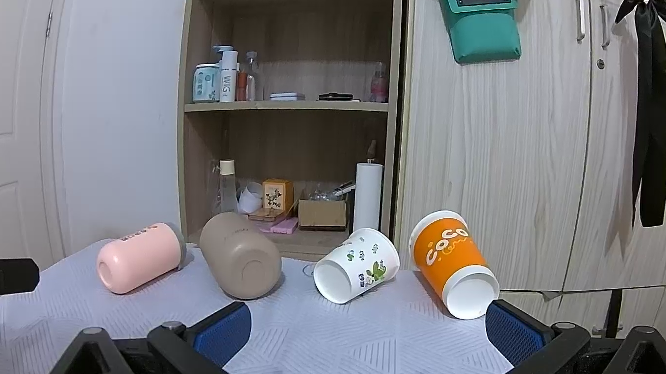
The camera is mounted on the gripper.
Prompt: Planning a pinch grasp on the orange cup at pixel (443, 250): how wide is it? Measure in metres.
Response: 0.066 metres

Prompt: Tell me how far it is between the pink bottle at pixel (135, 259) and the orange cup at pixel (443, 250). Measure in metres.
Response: 0.344 metres

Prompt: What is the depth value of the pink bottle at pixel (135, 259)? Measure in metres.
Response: 0.343 metres

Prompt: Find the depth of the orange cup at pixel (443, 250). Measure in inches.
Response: 15.6 inches

